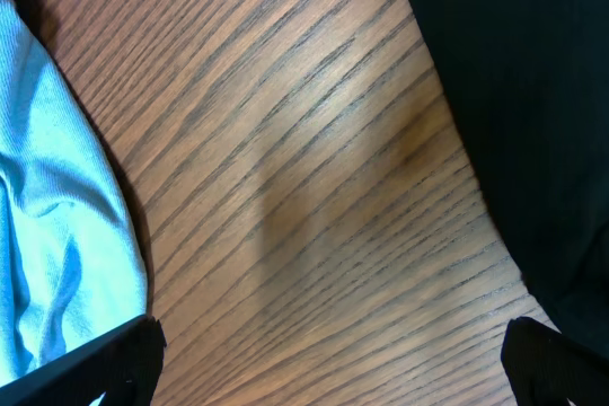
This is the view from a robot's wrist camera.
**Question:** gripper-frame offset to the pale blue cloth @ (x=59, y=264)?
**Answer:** 13.7 cm left, 3.3 cm down and 7.9 cm forward

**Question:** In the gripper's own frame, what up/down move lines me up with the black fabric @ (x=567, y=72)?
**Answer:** 5.9 cm up

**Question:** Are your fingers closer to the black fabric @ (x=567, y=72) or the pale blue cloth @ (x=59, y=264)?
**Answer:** the black fabric

